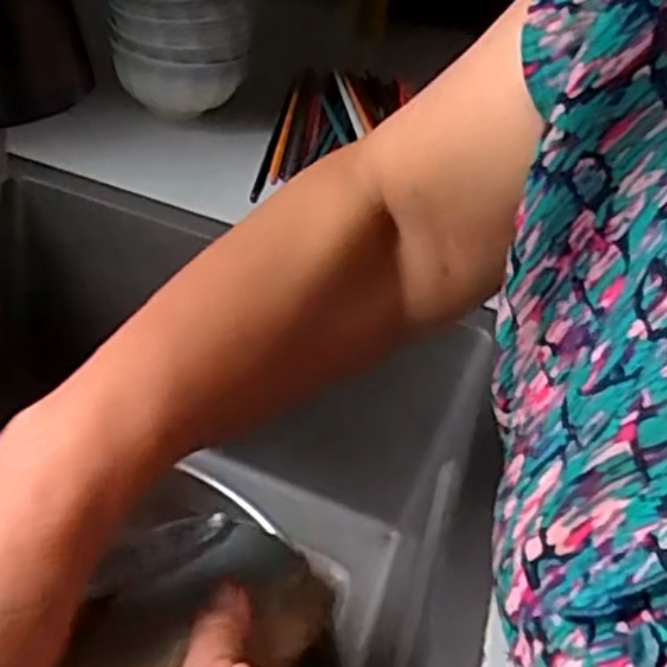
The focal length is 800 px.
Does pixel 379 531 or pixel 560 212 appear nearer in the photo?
pixel 560 212

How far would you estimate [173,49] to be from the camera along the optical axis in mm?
609

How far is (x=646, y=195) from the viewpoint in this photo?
24.9cm

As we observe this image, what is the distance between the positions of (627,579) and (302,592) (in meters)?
0.190

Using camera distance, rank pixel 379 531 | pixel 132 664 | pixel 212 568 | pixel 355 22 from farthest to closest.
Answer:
pixel 355 22 → pixel 379 531 → pixel 212 568 → pixel 132 664

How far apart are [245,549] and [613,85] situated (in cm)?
25.4

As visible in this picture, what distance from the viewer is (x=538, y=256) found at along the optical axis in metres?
0.273

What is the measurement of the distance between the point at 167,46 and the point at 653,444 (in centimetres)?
50.7

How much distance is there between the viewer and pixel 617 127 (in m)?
0.241

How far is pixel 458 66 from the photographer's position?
1.027 feet

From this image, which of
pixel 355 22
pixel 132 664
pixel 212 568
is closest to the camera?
pixel 132 664

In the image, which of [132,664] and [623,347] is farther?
[132,664]

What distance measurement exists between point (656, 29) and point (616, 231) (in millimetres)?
64

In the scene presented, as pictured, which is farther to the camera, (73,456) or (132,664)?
(132,664)

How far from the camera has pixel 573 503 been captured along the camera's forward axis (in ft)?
0.795

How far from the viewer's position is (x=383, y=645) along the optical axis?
56.6cm

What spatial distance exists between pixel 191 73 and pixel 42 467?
44.5 cm

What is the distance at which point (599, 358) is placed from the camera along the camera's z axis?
10.13 inches

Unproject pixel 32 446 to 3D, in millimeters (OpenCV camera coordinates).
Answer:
(-105, 39, 275)

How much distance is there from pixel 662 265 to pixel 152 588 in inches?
9.11

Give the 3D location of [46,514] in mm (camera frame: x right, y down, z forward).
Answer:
(-95, 59, 263)

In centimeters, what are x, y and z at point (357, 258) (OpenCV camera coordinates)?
(0.9, -3.1, 32.2)

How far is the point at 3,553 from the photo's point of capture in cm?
25.8
